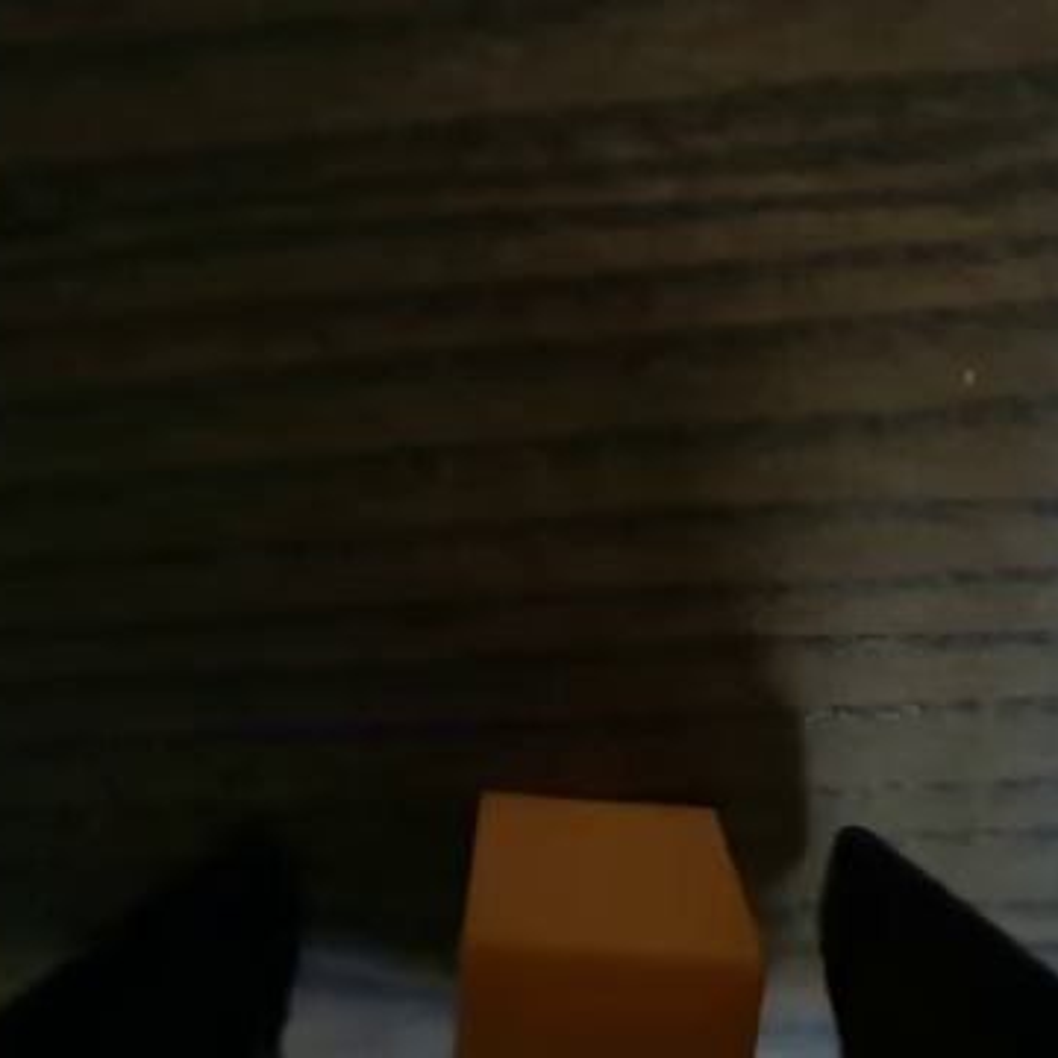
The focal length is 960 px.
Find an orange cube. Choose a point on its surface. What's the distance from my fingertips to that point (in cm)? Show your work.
Where the fingertips would meet: pixel (551, 884), depth: about 9.6 cm
Orange cube: pixel (612, 968), depth: about 7.7 cm
Forward = object depth - fingertip depth = 7.7 - 9.6 = -1.9 cm
Right of the fingertips: about 0.5 cm
Down from the fingertips: about 0.0 cm
Straight-line distance = sqrt(forward^2 + right^2 + down^2) = sqrt((-1.9)^2 + 0.5^2 + 0.0^2) = 2.0 cm
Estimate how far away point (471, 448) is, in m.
0.097
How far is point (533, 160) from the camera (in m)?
0.092
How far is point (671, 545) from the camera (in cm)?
9.9
